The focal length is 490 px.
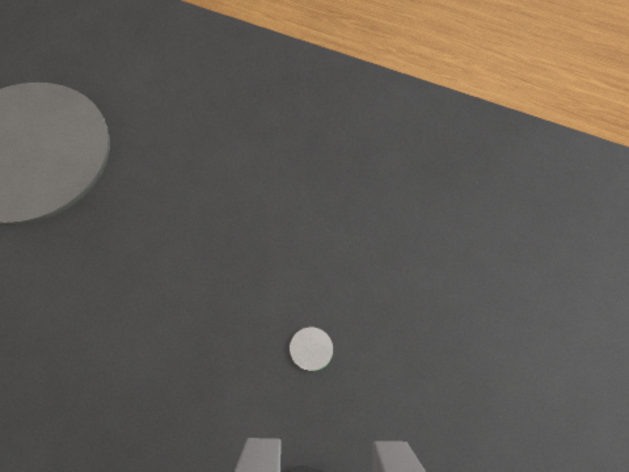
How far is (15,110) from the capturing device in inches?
10.84

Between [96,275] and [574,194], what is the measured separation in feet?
0.86

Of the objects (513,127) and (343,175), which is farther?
(513,127)

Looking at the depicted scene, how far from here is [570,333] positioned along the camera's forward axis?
250mm

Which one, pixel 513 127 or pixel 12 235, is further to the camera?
pixel 513 127

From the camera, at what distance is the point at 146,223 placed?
0.843 ft

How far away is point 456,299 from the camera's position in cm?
25.3

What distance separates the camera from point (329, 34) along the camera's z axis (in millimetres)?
1286

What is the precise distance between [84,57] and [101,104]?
0.04 metres

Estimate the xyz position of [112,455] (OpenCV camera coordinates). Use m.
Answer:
(-0.088, 0.095, 0.211)

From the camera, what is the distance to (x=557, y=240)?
0.27m

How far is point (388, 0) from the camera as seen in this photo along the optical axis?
4.440 feet

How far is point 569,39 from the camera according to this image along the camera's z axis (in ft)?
4.39

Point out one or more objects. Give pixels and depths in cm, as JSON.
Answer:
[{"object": "coin", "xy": [311, 349], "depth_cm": 23.5}, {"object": "coaster", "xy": [22, 154], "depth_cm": 26.4}]

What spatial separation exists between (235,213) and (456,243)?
119 mm

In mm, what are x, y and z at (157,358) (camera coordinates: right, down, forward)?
(-74, 58, 229)

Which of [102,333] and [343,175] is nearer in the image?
[102,333]

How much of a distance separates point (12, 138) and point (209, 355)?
166 mm
